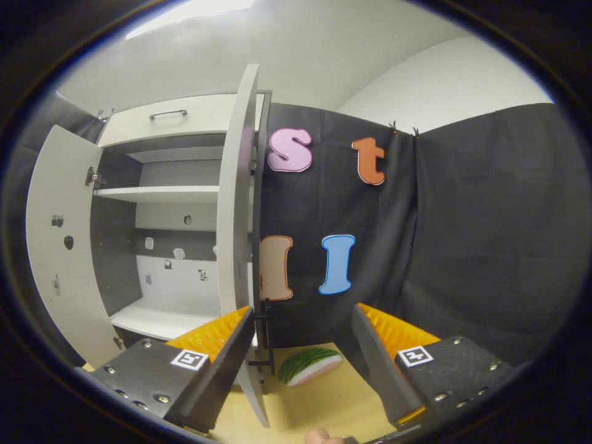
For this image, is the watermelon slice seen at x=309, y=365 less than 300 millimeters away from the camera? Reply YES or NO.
NO.

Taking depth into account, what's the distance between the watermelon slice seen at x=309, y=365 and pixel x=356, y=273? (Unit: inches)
Around 21.5 inches.

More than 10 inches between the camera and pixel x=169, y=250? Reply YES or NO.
YES.

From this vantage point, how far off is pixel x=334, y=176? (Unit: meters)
Around 0.817 meters.

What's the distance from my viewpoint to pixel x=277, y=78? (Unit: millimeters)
Around 1417 millimeters.

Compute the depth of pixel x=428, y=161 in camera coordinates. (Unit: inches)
Around 31.1 inches.

